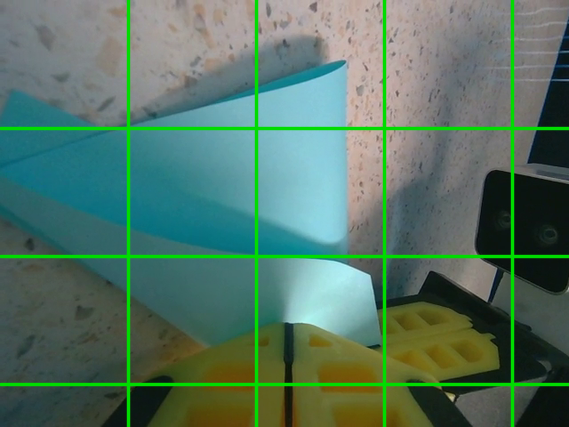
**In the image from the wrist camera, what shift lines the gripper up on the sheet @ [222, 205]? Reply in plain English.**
15 millimeters to the left and 40 millimeters up.

